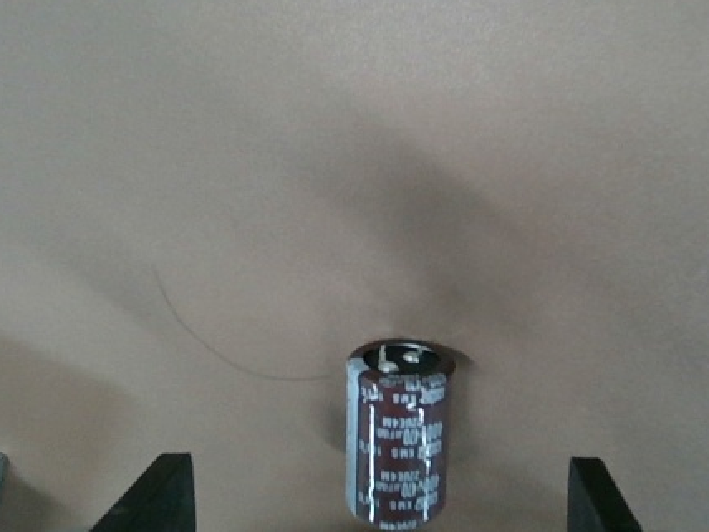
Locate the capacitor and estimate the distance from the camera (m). (398, 435), 0.173 m
